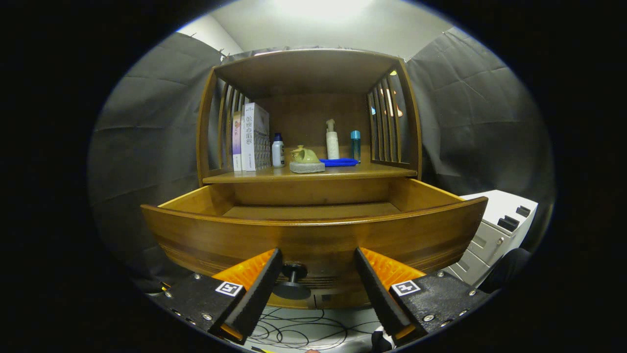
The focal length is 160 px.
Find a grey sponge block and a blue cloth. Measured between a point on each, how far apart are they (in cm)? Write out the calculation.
Grey sponge block: at (297, 167), depth: about 34.9 cm
Blue cloth: at (345, 162), depth: about 50.3 cm
Offset across the image: about 13.6 cm
Depth offset = 50.3 - 34.9 = 15.4 cm
Total distance = sqrt(offset across the image^2 + depth offset^2) = sqrt(13.6^2 + 15.4^2) = 20.5 cm
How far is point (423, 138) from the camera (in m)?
0.947
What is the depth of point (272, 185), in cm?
44.6
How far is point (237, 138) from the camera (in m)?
0.476
